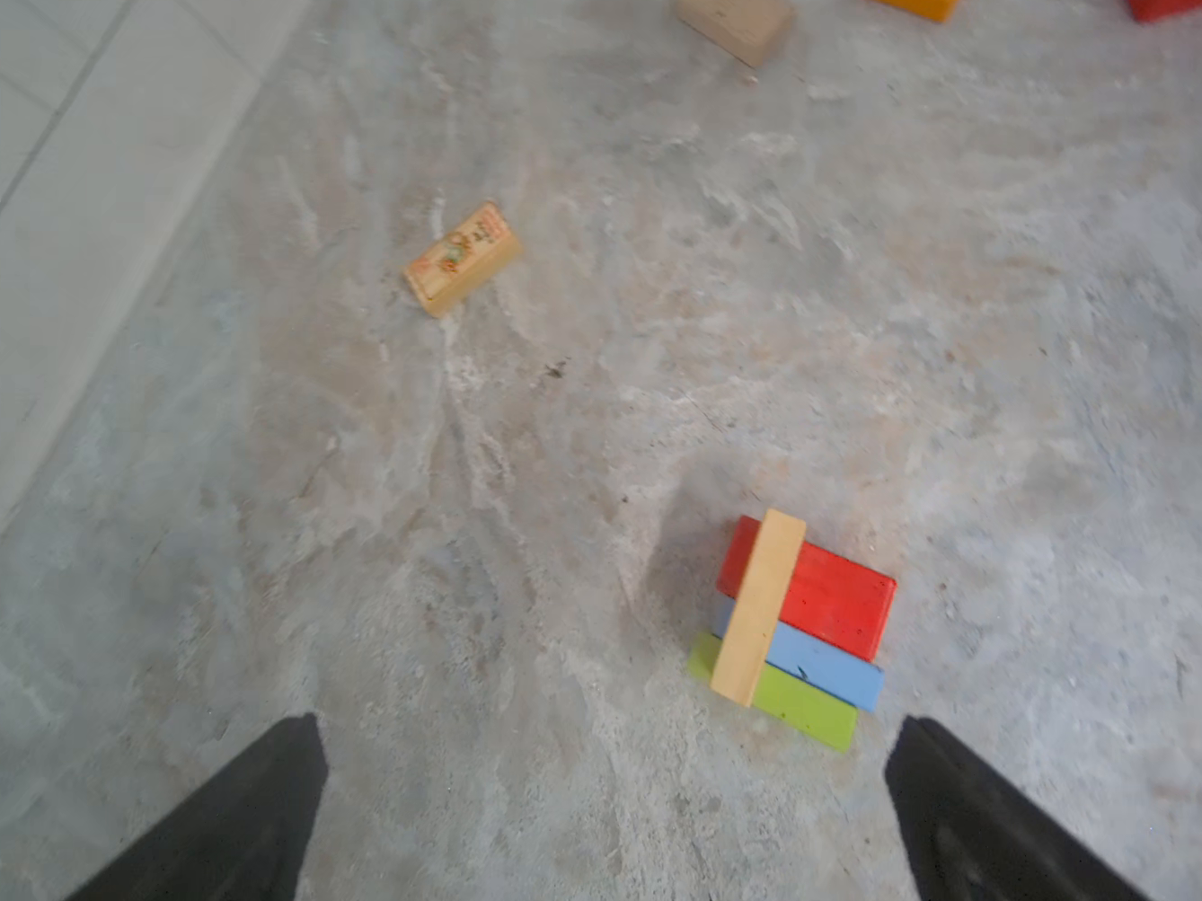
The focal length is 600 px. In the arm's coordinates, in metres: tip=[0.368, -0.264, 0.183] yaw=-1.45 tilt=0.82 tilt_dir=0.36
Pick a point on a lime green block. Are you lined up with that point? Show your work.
Lime green block: pixel (786, 698)
Spot straight below the gripper: (694, 673)
Gap right in the picture ≈ 0.033 m
Gap up in the picture ≈ -0.008 m
Picture right, in the arm's axes = (cos(yaw), sin(yaw)) = (cos(-1.45), sin(-1.45)) = (0.121, -0.993)
Picture up, in the arm's axes = (-sin(yaw), cos(yaw)) = (0.993, 0.121)
Move = gap right · picture right + gap up · picture up = 0.033 · (0.121, -0.993) + (-0.008) · (0.993, 0.121) = (-0.004, -0.034) m
Goal = tip + move = (0.368, -0.264) + (-0.004, -0.034) = (0.364, -0.298) m
Length of the move = √((-0.004)² + (-0.034)²) = 0.034 m
Lined up (within 0.02 m)? 0.034 ≥ 0.02, so no
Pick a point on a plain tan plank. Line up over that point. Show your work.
Plain tan plank: pixel (750, 631)
Spot straight below the gripper: (694, 673)
Gap right in the picture ≈ 0.023 m
Gap up in the picture ≈ 0.014 m
Picture right, in the arm's axes = (cos(yaw), sin(yaw)) = (cos(-1.45), sin(-1.45)) = (0.121, -0.993)
Picture up, in the arm's axes = (-sin(yaw), cos(yaw)) = (0.993, 0.121)
Move = gap right · picture right + gap up · picture up = 0.023 · (0.121, -0.993) + 0.014 · (0.993, 0.121) = (0.017, -0.021) m
Goal = tip + move = (0.368, -0.264) + (0.017, -0.021) = (0.385, -0.285) m
Length of the move = √(0.017² + (-0.021)²) = 0.027 m
Lined up before the move (within 0.02 m)? 0.027 ≥ 0.02, so no
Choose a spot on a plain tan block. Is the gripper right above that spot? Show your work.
Plain tan block: pixel (726, 5)
Spot straight below the gripper: (694, 673)
Gap right in the picture ≈ 0.034 m
Gap up in the picture ≈ 0.306 m
Picture right, in the arm's axes = (cos(yaw), sin(yaw)) = (cos(-1.45), sin(-1.45)) = (0.121, -0.993)
Picture up, in the arm's axes = (-sin(yaw), cos(yaw)) = (0.993, 0.121)
Move = gap right · picture right + gap up · picture up = 0.034 · (0.121, -0.993) + 0.306 · (0.993, 0.121) = (0.308, 0.003) m
Goal = tip + move = (0.368, -0.264) + (0.308, 0.003) = (0.676, -0.261) m
Length of the move = √(0.308² + 0.003²) = 0.308 m
Lined up (within 0.02 m)? 0.308 ≥ 0.02, so no
